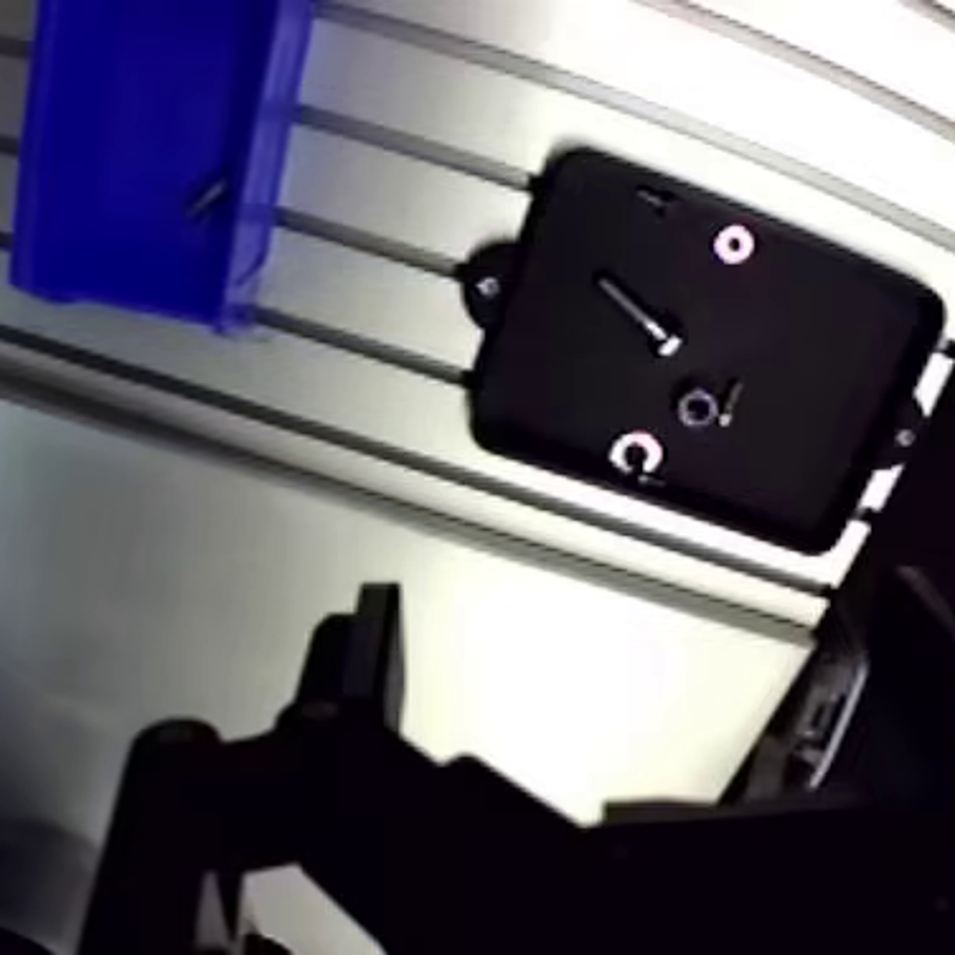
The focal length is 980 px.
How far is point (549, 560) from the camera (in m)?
0.504
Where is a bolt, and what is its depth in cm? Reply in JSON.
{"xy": [201, 201], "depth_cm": 42.8}
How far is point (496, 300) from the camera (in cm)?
44.2
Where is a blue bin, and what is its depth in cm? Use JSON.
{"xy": [97, 156], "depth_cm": 42.1}
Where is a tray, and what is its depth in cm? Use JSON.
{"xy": [811, 318], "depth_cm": 44.1}
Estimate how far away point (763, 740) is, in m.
0.556
